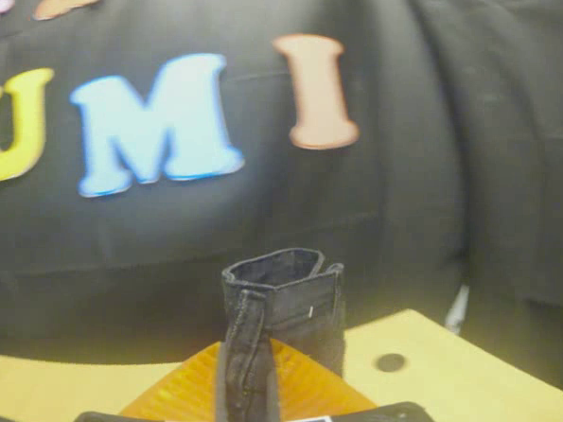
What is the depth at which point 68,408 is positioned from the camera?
0.250 m

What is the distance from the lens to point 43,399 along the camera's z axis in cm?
25.2

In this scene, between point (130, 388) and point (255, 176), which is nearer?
point (130, 388)

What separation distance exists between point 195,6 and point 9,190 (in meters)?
0.576

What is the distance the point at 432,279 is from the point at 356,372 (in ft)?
1.096

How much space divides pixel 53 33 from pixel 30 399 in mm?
824

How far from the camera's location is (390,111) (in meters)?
0.547

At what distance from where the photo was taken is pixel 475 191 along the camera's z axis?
597 mm

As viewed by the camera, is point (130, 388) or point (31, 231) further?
point (31, 231)

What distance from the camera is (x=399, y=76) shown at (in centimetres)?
54.9

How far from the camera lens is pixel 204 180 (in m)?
0.493

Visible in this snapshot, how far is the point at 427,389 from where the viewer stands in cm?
28.5

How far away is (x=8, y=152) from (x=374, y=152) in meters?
0.732

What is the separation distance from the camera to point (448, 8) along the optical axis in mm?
559

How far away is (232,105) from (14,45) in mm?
616

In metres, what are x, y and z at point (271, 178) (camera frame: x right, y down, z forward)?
(-0.017, -0.061, 0.509)

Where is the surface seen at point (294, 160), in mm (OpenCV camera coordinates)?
(24, -96, 515)

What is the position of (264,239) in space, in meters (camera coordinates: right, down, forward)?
(-0.028, 0.055, 0.513)

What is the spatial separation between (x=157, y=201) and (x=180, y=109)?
0.603 ft

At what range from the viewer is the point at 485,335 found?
0.591 metres
